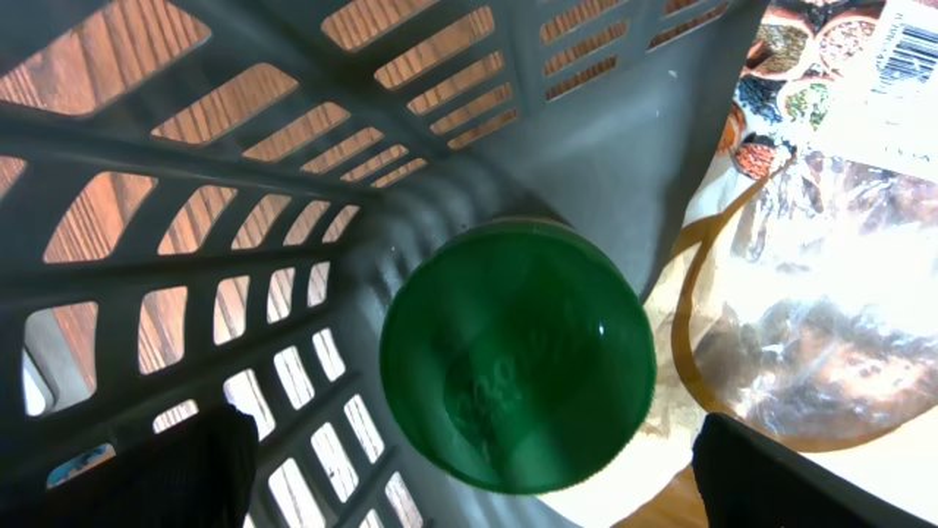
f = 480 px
Question: to line up with the white barcode label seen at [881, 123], should the gripper go left or right?
A. left
B. right
Answer: B

Question: From the camera's view, does the gripper sit left or right of the green-topped container seen at [519, 345]?
A. right
B. left
Answer: B

Question: Image-space vertical direction needed to move the white barcode label onto the green-topped container seen at [519, 345]: up or down?
A. up
B. down
Answer: B

